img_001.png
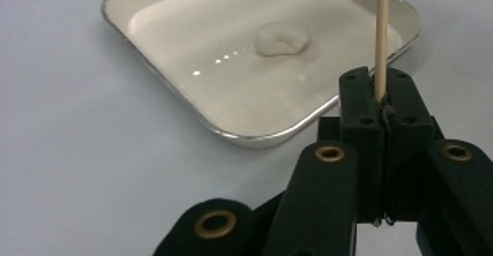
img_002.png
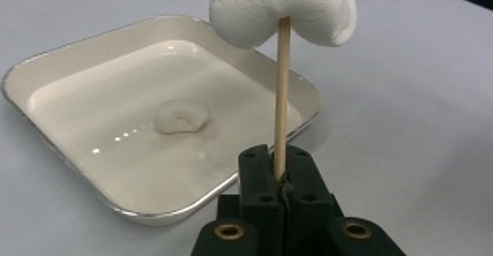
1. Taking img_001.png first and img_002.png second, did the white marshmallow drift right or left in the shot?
Left.
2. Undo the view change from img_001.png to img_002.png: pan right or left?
Left.
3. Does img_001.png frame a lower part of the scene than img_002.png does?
Yes.
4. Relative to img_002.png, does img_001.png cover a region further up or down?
Down.
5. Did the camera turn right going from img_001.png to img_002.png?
Yes.
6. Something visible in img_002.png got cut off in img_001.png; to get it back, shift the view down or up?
Up.
